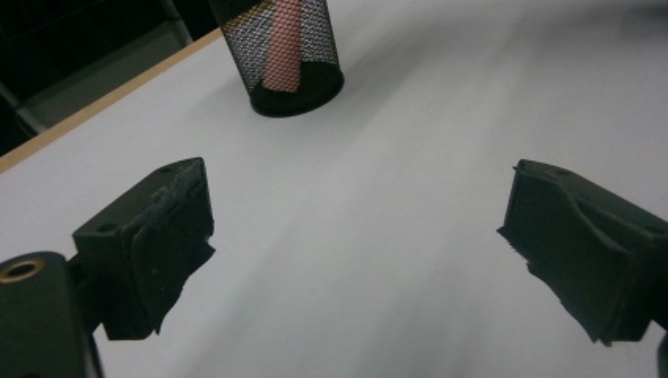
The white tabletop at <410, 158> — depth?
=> 8.2 inches
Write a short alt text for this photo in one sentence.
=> Two dark gripper fingers with ragged edges reach over a white table, with a black mesh holder near the far edge.
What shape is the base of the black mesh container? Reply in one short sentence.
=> The base of the mesh container is round.
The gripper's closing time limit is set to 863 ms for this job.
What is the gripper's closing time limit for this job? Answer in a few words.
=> 863 ms
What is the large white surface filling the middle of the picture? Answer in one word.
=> Tabletop
